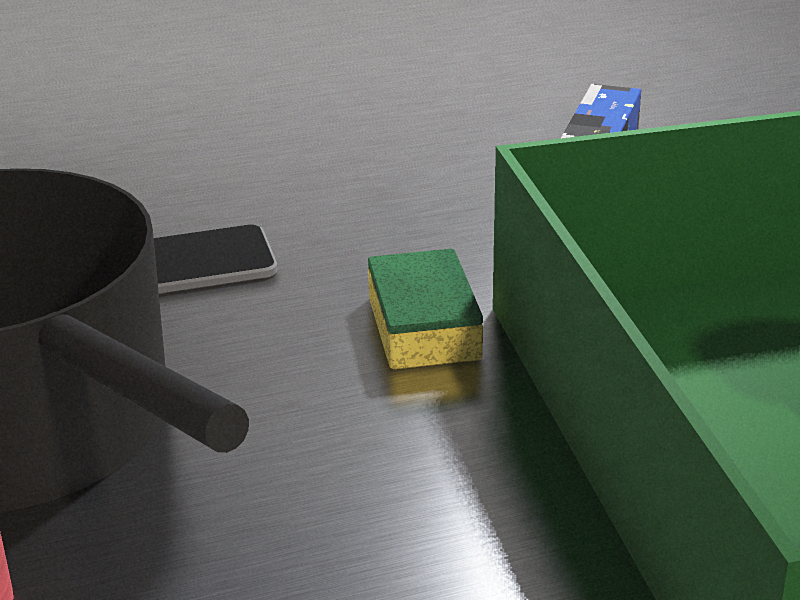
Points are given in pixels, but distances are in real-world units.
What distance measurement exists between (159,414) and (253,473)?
6.79 inches

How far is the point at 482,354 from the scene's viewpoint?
0.882 meters

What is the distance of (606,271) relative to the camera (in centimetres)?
93.5

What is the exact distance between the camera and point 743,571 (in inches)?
22.97

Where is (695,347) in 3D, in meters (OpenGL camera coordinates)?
(0.188, -0.030, -0.886)

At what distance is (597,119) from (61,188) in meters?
0.446

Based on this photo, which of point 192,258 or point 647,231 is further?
point 192,258

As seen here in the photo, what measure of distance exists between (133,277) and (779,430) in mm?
379

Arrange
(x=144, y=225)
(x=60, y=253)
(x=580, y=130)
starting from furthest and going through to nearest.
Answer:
(x=580, y=130), (x=60, y=253), (x=144, y=225)

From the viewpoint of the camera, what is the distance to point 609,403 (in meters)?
0.725

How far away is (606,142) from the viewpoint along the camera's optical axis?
885mm

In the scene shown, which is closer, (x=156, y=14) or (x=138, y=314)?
(x=138, y=314)

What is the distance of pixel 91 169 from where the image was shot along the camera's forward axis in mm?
1136

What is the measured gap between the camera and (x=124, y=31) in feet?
4.642

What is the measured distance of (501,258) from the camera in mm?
897

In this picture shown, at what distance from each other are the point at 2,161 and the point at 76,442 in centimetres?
46.1

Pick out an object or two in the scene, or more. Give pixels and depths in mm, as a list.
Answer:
- sponge (424, 309): 875 mm

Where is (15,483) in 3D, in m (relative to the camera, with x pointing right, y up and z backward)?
(-0.208, -0.099, -0.755)
